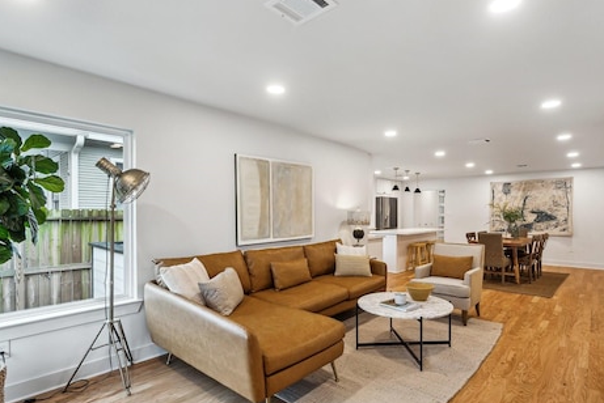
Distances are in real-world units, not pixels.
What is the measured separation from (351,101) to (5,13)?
2590mm

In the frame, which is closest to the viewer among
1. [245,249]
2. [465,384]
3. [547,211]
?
[465,384]

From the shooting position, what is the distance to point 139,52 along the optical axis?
255 cm

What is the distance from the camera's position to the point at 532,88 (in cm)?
294

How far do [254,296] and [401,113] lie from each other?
8.55 ft

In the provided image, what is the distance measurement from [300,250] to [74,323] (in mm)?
2385

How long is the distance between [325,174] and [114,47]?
3217 mm

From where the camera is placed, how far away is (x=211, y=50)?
247 centimetres

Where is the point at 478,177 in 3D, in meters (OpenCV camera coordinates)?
(5.05, -0.66, 9.16)

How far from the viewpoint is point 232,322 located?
2.09 meters

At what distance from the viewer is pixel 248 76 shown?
2.90 m

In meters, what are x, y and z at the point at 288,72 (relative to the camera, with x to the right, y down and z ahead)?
(-0.09, -1.04, 2.81)

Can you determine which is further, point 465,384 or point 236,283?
point 236,283

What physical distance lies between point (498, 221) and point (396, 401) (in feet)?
26.1

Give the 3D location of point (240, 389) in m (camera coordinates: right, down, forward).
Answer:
(-0.38, 1.19, 2.02)

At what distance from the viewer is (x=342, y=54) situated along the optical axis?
2.46m

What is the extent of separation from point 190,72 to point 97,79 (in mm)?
824

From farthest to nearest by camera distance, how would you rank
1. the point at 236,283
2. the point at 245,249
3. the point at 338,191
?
the point at 338,191, the point at 245,249, the point at 236,283

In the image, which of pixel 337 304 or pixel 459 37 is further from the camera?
pixel 337 304

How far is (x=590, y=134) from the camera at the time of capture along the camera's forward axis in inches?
176

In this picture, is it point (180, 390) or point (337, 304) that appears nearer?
point (180, 390)

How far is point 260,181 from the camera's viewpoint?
413 cm

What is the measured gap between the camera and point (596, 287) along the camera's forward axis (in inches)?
215
